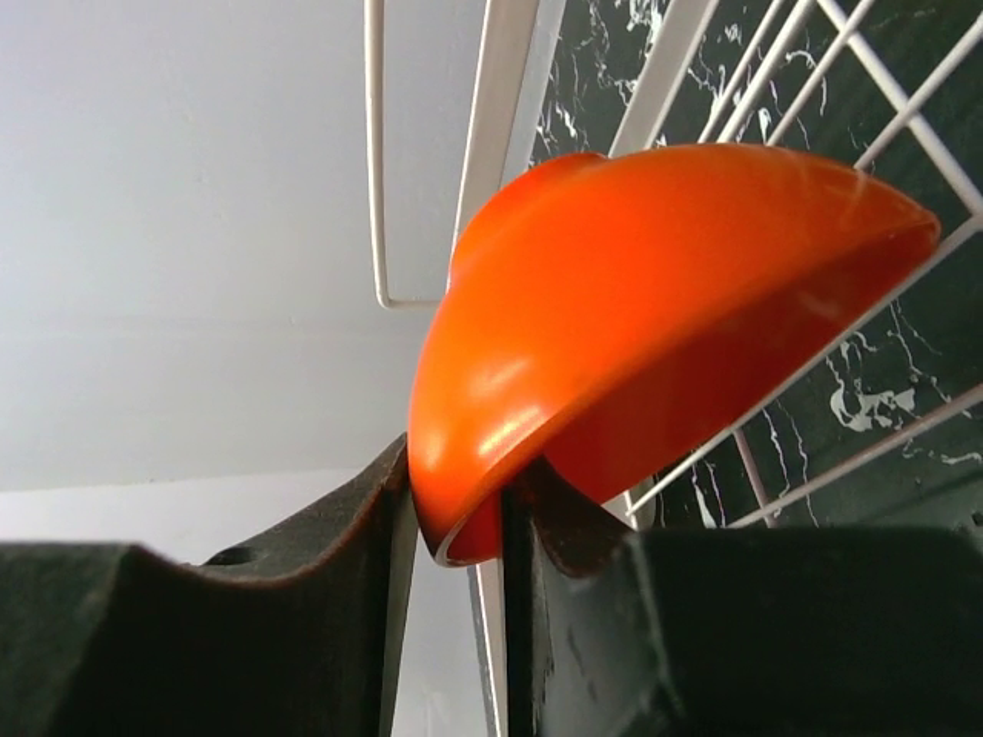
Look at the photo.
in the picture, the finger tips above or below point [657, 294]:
Below.
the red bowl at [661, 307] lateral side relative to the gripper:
Right.
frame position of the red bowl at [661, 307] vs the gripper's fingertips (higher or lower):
Higher.
